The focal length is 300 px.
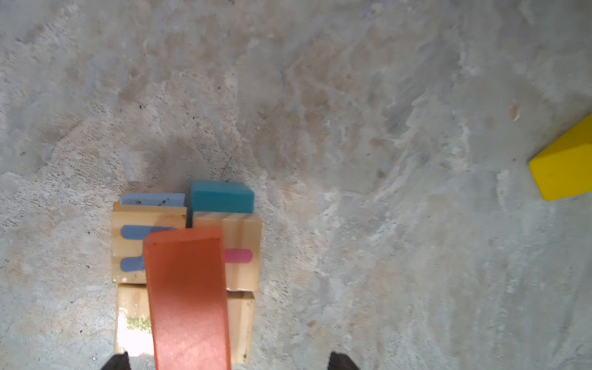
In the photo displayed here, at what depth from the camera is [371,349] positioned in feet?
0.684

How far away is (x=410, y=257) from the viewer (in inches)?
8.22

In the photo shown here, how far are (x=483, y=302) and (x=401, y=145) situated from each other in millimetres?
116

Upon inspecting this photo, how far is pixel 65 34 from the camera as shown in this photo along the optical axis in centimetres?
13.1

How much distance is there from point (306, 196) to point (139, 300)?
0.340 ft

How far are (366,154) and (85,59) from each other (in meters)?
0.159

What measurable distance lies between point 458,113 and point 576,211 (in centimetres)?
10.6

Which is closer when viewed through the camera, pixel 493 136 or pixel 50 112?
pixel 50 112

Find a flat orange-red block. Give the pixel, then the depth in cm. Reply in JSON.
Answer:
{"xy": [187, 314], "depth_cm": 10.9}

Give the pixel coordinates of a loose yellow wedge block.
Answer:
(590,158)

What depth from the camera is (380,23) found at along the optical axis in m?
0.183

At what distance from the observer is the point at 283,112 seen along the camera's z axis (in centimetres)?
17.1

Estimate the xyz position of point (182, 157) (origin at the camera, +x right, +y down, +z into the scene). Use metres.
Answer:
(-0.062, -0.013, 0.155)

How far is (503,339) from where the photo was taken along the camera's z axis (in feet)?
0.787

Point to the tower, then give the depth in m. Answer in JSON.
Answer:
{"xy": [184, 264], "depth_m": 0.107}

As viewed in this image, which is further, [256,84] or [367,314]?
[367,314]

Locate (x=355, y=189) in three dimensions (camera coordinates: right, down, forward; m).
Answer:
(0.032, 0.004, 0.191)

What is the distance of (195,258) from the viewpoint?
0.353 feet

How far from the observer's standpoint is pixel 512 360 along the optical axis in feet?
0.802

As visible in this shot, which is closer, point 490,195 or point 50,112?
point 50,112
